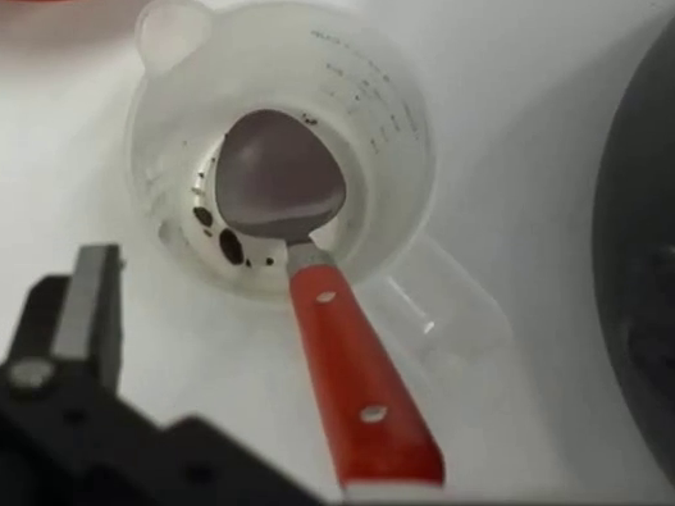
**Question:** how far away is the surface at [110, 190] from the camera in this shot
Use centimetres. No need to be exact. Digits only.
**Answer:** 33

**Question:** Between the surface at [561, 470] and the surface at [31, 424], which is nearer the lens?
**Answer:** surface at [31, 424]

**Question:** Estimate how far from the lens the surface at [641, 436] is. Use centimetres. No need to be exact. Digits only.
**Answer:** 33

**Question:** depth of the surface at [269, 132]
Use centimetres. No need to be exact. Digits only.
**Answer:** 32

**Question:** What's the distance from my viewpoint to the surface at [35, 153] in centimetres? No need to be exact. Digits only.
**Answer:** 32

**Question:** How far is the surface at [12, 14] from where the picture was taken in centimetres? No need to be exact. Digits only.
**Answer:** 33

